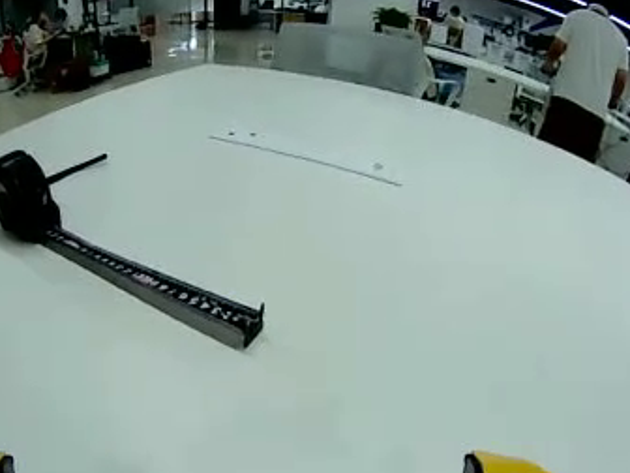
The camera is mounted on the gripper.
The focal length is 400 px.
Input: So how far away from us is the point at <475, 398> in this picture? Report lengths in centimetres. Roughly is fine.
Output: About 25 centimetres.
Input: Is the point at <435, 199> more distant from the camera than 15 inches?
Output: Yes.
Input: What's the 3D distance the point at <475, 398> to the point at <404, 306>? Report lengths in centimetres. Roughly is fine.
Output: About 10 centimetres.
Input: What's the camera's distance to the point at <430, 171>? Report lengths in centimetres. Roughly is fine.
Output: About 59 centimetres.
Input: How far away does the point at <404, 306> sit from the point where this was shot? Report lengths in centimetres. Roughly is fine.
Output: About 33 centimetres.
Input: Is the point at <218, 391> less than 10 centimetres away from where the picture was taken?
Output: No.
